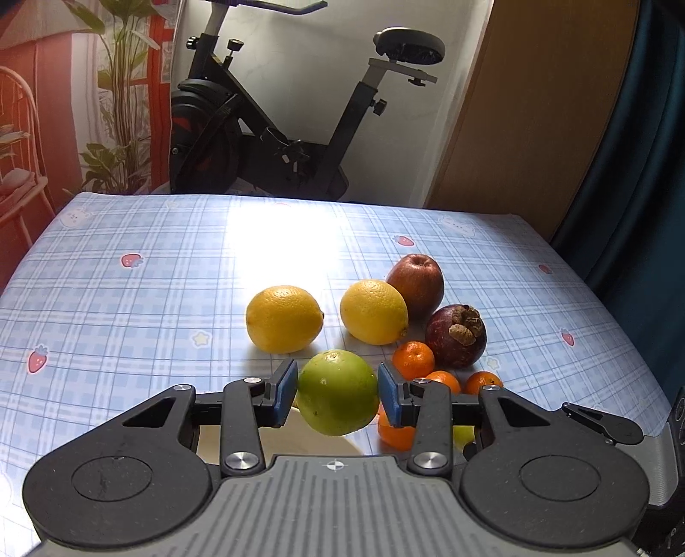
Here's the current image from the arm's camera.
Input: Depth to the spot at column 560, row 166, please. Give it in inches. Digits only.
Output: 19
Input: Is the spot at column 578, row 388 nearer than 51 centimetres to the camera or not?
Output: Yes.
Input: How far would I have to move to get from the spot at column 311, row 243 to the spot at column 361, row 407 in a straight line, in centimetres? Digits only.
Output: 26
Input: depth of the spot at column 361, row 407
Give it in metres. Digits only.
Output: 0.13
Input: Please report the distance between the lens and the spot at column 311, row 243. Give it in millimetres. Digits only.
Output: 361
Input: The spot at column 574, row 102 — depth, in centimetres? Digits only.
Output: 40
